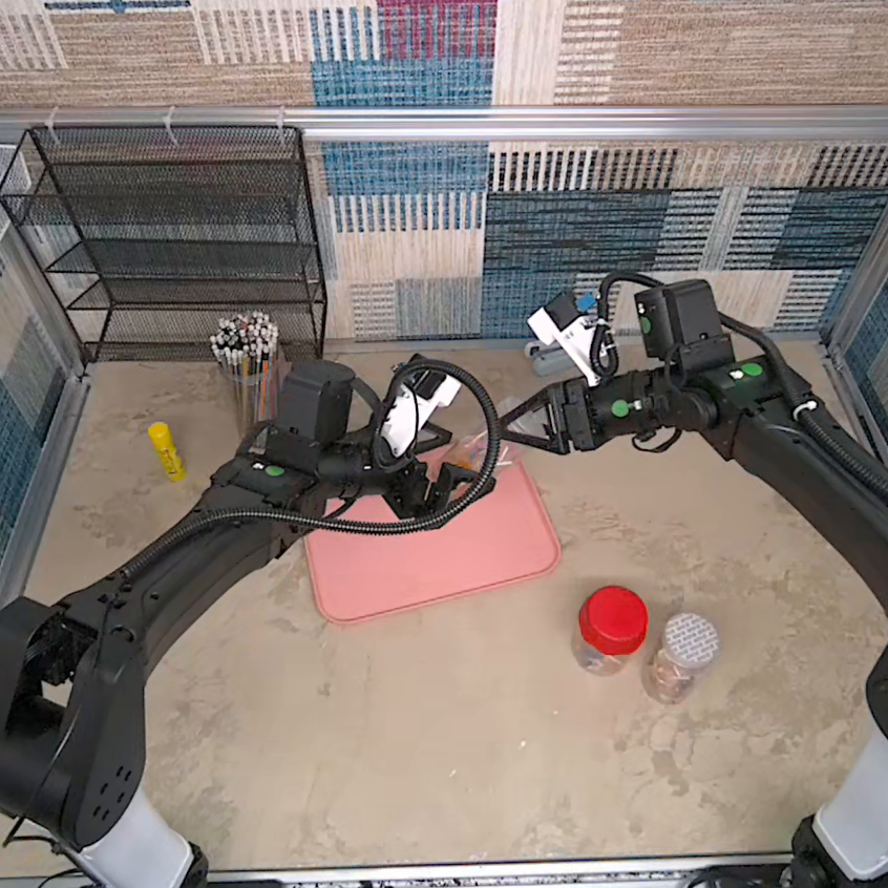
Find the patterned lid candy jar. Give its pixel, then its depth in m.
(691, 641), 0.805 m
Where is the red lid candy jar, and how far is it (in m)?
(614, 619), 0.851 m
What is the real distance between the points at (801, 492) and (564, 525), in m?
0.477
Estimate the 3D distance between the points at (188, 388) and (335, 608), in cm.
43.8
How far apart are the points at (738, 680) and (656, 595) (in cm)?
12.9
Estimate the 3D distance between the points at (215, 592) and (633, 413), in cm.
38.9
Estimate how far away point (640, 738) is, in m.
0.862
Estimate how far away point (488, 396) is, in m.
0.634
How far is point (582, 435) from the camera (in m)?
0.718
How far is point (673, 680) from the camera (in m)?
0.847
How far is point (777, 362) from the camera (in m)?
0.632
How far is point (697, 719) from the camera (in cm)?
87.2
